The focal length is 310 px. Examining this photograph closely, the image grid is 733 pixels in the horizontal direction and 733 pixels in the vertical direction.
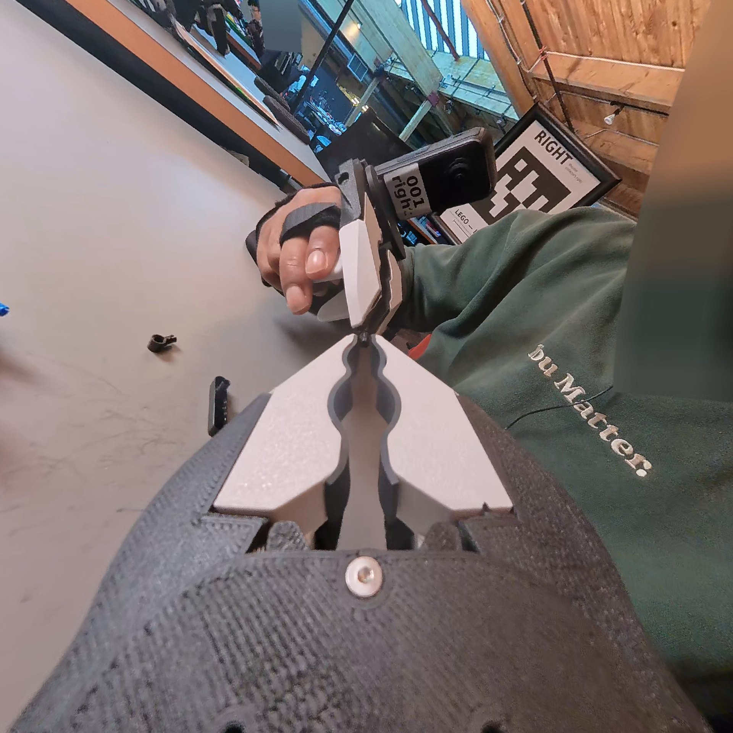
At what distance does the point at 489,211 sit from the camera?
28.72 inches

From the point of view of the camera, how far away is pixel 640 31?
3032mm

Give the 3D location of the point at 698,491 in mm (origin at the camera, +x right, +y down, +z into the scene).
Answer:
(203, 77, 188)

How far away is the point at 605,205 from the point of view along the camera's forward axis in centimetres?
486.1

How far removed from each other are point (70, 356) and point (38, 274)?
0.06 m

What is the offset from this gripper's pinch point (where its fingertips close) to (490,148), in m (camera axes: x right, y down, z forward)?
(0.085, -0.135, 0.058)

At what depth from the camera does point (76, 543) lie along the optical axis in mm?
110

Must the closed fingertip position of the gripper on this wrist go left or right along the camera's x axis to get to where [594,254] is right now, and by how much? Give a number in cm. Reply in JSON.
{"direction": "right", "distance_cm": 22.9}

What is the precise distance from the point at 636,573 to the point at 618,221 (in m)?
0.33

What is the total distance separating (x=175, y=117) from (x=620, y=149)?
18.995 ft

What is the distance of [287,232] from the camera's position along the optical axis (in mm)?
189

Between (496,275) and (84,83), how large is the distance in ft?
1.70

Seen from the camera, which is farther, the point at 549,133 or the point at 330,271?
the point at 549,133

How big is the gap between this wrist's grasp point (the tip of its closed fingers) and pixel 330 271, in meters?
0.05

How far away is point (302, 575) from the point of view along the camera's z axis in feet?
0.17

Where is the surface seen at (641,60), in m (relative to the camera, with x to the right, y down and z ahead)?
(2.937, -3.259, 3.280)

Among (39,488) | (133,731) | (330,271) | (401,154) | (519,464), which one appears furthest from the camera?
(401,154)

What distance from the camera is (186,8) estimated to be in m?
0.59

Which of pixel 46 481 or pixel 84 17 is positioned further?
pixel 84 17

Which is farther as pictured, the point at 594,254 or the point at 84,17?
the point at 84,17

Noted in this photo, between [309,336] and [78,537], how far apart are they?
225 millimetres

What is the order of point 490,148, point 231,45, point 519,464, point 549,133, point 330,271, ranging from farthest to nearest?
point 231,45 → point 549,133 → point 490,148 → point 330,271 → point 519,464

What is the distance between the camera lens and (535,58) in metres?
4.20

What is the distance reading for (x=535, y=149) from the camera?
2.196ft

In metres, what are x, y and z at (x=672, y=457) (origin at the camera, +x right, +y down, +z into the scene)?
(0.200, 0.059, 0.200)

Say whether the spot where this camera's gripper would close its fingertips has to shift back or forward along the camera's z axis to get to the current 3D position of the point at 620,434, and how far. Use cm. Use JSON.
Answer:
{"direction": "forward", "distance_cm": 6.9}

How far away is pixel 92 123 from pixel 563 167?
78.9cm
